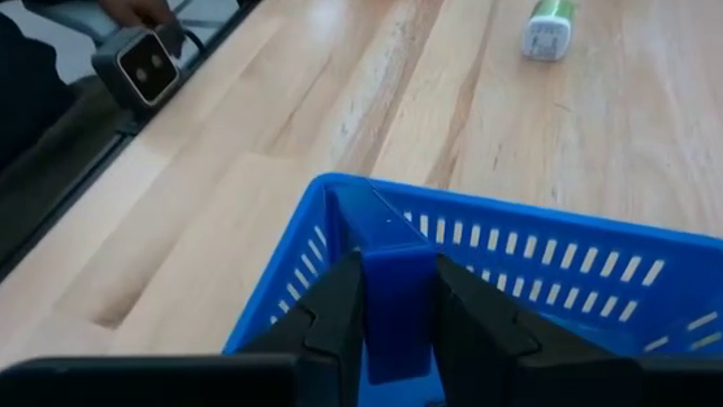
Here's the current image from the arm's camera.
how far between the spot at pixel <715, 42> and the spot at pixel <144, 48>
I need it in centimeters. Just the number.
40.1
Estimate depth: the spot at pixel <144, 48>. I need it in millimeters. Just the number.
299
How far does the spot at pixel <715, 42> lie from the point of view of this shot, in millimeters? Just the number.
289
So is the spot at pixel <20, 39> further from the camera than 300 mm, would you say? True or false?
True
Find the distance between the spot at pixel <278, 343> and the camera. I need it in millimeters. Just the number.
61
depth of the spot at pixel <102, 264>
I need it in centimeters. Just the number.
23.6
